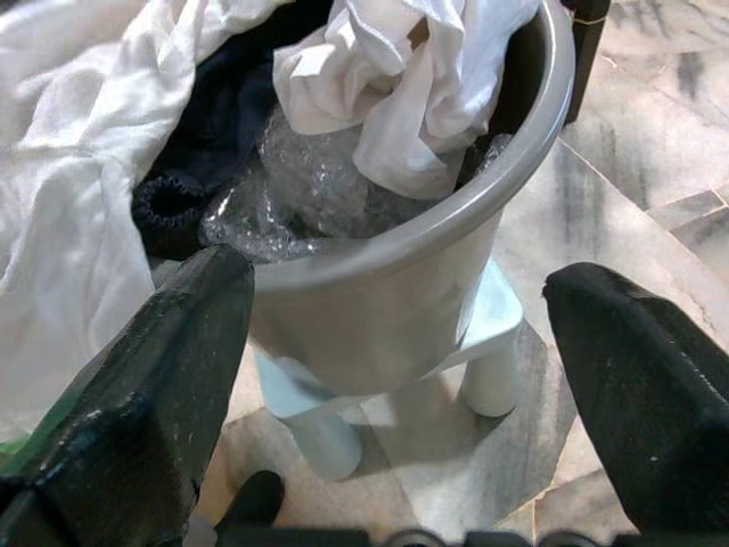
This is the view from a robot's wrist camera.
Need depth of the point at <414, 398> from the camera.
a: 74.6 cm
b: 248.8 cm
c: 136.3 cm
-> a
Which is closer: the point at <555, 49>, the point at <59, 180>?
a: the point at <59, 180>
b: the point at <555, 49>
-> a
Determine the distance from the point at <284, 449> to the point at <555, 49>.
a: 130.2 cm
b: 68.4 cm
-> b
